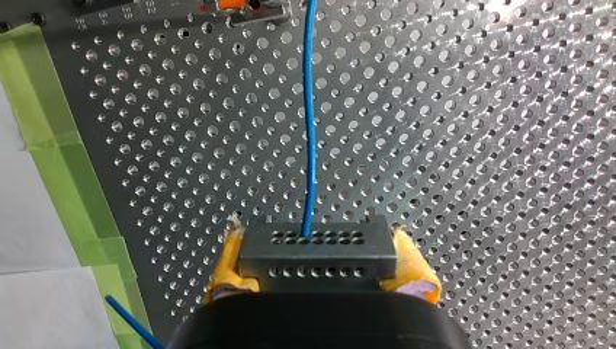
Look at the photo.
What depth does the camera see point (186, 125) at? Answer: 14.8 in
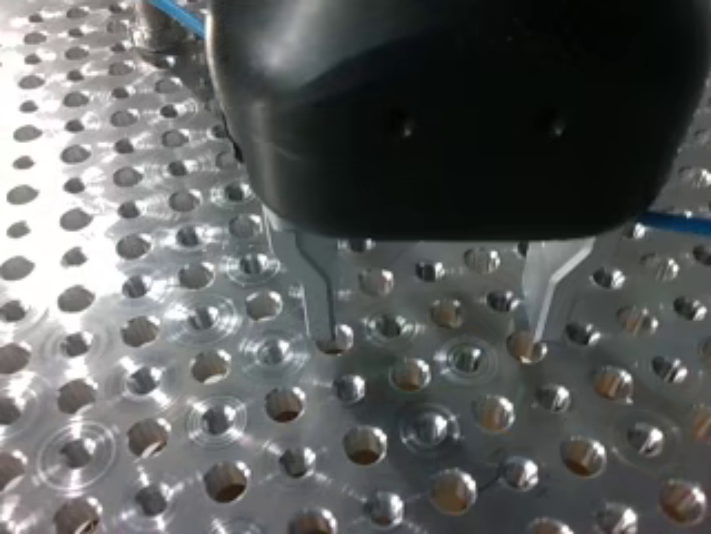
What depth does the camera see the perforated table at (76, 334) at? Answer: 6.3 in
